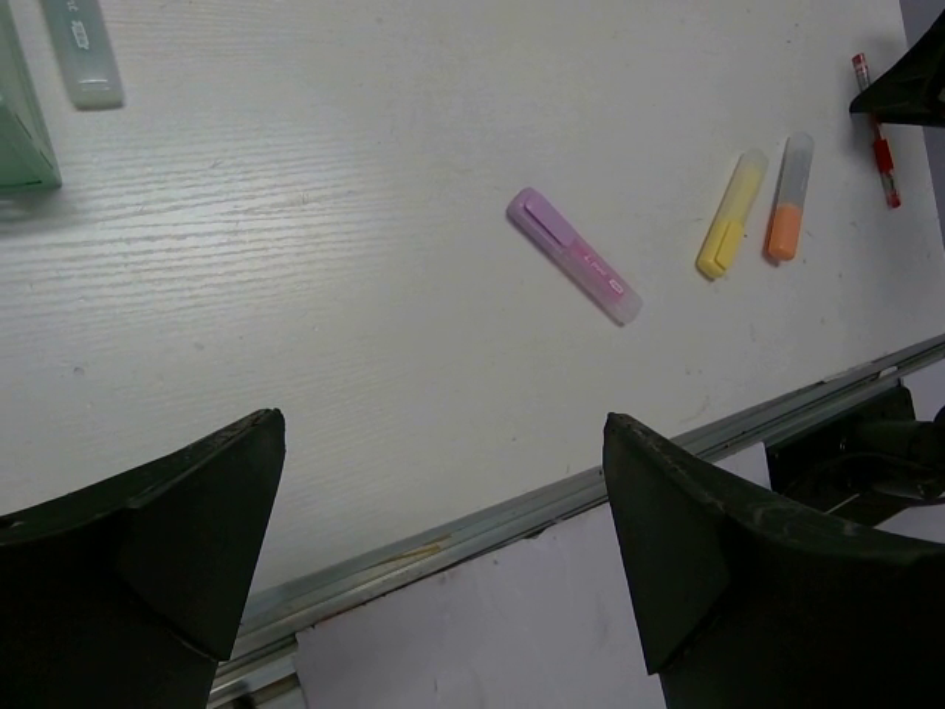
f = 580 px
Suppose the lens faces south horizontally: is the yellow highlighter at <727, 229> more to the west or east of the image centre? West
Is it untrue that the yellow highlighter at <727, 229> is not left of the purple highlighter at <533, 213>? No
